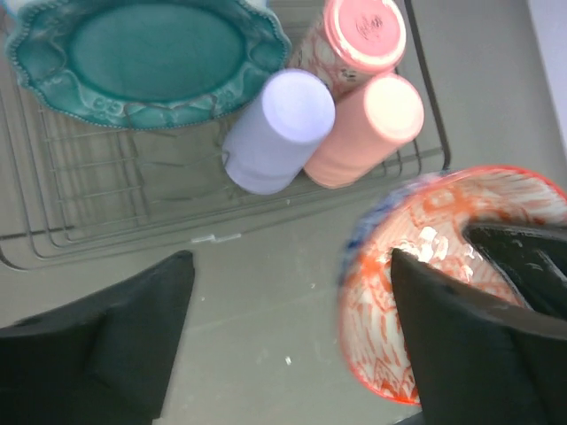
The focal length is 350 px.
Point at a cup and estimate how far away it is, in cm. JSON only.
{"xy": [280, 130], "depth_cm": 26.0}
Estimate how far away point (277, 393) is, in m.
0.39
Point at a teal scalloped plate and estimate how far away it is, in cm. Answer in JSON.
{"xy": [119, 64], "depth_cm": 27.3}
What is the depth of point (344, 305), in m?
0.15
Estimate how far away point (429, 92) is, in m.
0.50
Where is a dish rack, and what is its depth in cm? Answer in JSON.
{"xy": [93, 190], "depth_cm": 35.3}
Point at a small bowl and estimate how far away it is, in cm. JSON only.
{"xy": [426, 225], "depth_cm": 18.2}
